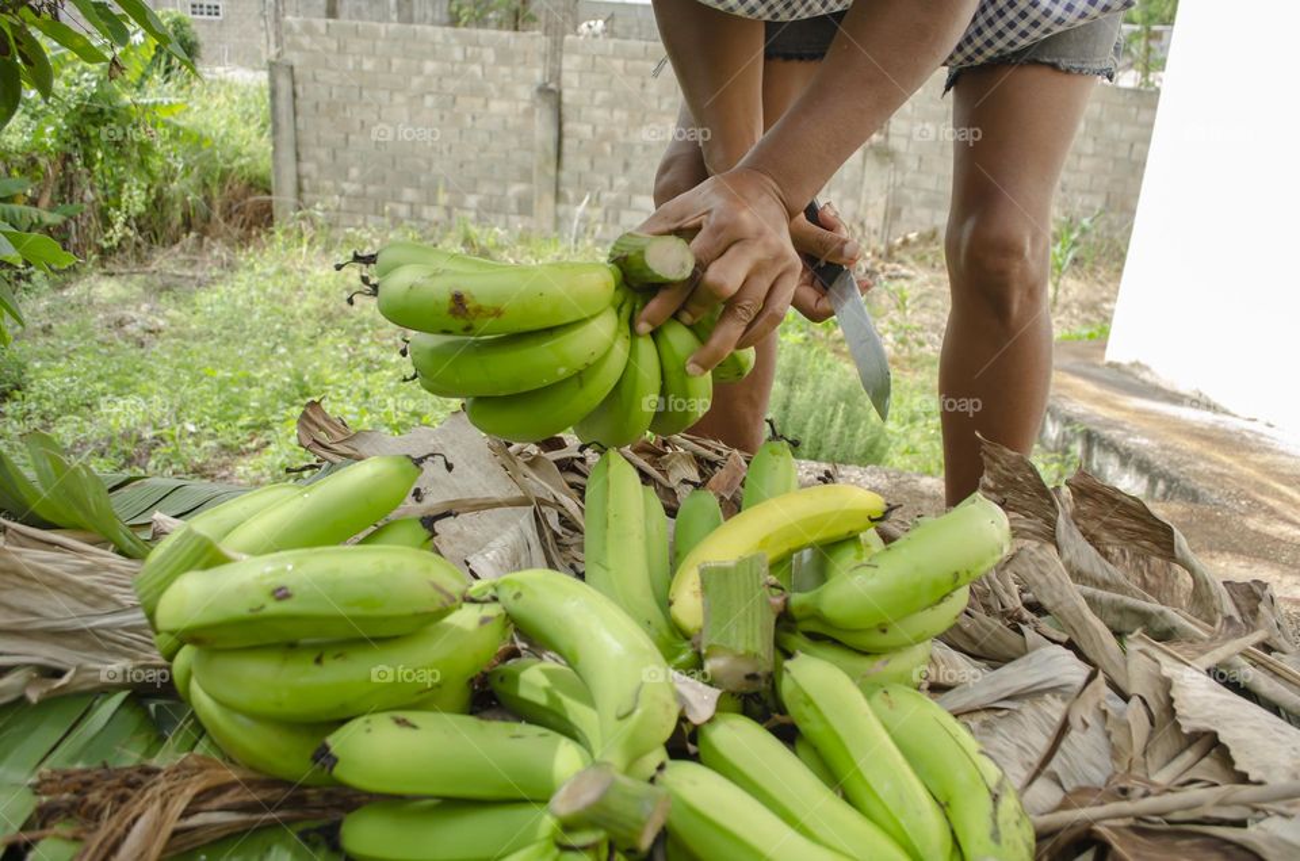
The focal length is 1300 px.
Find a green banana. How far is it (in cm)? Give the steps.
Location: (354, 668)
Edges: (207, 692), (508, 635)
Size in pixels = sqrt((508 - 207)^2 + (692 - 635)^2) = 306 px
True size: about 17.1 cm
Distance = focal length * true size / size in pixels = 1300 * 17.1 / 306 = 72.6 cm
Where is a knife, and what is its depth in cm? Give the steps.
Location: (855, 322)
Edges: (809, 203), (887, 417)
Size in pixels = sqrt((887 - 809)^2 + (417 - 203)^2) = 228 px
True size: about 19.2 cm
Distance = focal length * true size / size in pixels = 1300 * 19.2 / 228 = 109.5 cm
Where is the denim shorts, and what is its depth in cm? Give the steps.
Location: (1048, 50)
Edges: (764, 37), (1119, 50)
Size in pixels = sqrt((1119 - 764)^2 + (50 - 37)^2) = 355 px
True size: about 38.2 cm
Distance = focal length * true size / size in pixels = 1300 * 38.2 / 355 = 139.9 cm
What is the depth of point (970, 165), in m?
1.44
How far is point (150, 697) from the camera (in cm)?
83.5
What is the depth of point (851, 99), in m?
1.05
